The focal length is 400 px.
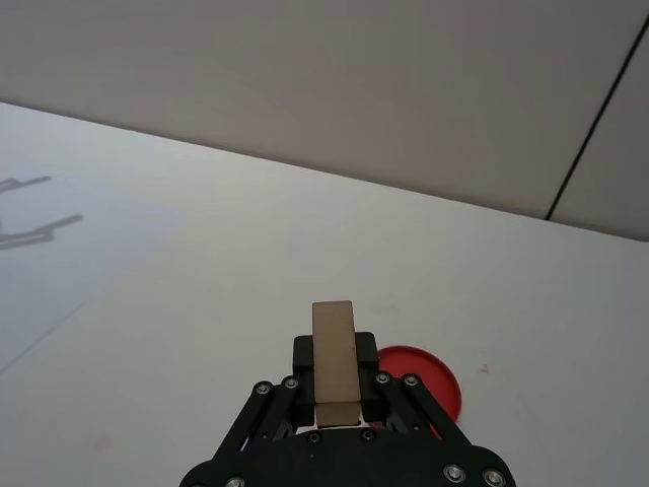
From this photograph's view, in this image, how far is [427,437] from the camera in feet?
0.352

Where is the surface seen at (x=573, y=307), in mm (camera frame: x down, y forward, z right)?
(53, 328, 208)

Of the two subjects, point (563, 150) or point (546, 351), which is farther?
point (563, 150)

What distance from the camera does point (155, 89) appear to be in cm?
47.7

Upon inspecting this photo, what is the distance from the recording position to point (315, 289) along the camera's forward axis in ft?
1.067

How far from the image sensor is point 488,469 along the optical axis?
3.83 inches

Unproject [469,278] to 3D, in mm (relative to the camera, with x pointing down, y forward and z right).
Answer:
(30, 349, 128)

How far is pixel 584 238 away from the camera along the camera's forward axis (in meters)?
0.404

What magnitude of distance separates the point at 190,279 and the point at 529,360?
26.4 centimetres

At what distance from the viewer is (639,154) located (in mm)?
363

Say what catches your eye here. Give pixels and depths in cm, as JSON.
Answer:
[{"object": "stamp", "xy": [335, 361], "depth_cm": 15.5}]

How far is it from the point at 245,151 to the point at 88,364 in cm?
31.1

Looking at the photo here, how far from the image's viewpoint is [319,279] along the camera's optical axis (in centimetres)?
33.5

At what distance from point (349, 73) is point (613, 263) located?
31.5cm

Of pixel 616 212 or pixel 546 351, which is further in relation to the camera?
pixel 616 212

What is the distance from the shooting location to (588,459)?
231mm

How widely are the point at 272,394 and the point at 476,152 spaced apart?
0.351m

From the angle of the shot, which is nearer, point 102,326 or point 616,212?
point 102,326
